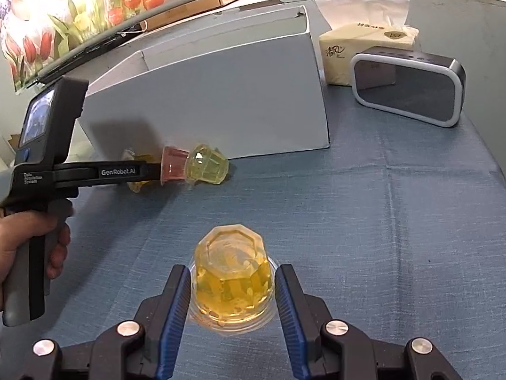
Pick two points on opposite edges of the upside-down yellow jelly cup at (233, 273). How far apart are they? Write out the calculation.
True size ~ 4.9 cm
Endpoints: (230, 334), (236, 224)
Size in the image = sqrt((236 - 230)**2 + (334 - 224)**2) = 110 px
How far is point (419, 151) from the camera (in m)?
0.234
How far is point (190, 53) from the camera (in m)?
0.431
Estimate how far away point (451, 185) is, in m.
0.193
